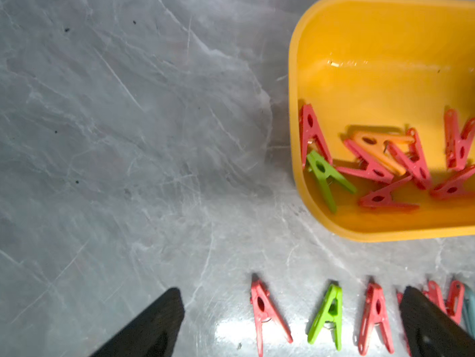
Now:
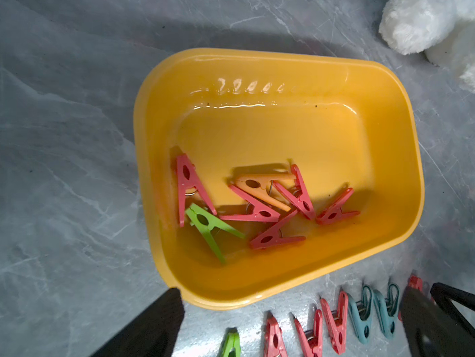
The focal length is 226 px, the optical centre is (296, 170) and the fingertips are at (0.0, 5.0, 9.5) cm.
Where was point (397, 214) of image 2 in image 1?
out of view
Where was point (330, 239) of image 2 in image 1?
[444, 213]
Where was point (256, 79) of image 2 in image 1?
[389, 34]
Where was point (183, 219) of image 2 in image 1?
[304, 162]
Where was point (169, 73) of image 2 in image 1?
[317, 16]
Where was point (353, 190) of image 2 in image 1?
out of view
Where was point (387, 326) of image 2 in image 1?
out of view
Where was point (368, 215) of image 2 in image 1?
out of view
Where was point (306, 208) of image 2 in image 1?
[422, 175]
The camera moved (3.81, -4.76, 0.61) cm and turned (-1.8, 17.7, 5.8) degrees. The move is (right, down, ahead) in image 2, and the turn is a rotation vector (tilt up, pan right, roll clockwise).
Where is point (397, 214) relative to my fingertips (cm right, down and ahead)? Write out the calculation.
In image 1: out of view, so can't triangulate
Depth by eye ≈ 24.1 cm
Right of the camera ≈ 10.8 cm
Down from the camera ≈ 4.4 cm
From the fingertips = (right, down, depth) - fingertips = (10.8, 4.4, 24.1) - (0.0, 5.0, 9.5) = (10.8, -0.6, 14.6) cm
Would closing now pinch that exact spot? no
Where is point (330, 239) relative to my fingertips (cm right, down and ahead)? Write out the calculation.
In image 1: (444, 213)
Lens distortion: small
With the camera's turn undone = (444, 213) rotated by (1.8, -17.7, -5.8) degrees = (361, 191)
Parallax in y = 191 - 239 = -48 px
Pixels from centre = 191 - 170 = 21 px
Depth = (focal length * move down - pixels from centre * move ahead) / parallax = (226 * (-4.76) - 21 * 0.61) / (-48) = (-1075.76 - 12.81) / (-48) = -1088.57 / (-48) = 22.7 cm
Right of the camera ≈ 3.4 cm
Down from the camera ≈ 6.4 cm
From the fingertips = (right, down, depth) - fingertips = (3.4, 6.4, 22.7) - (0.0, 5.0, 9.5) = (3.4, 1.4, 13.2) cm
Would closing now pinch that exact spot? no
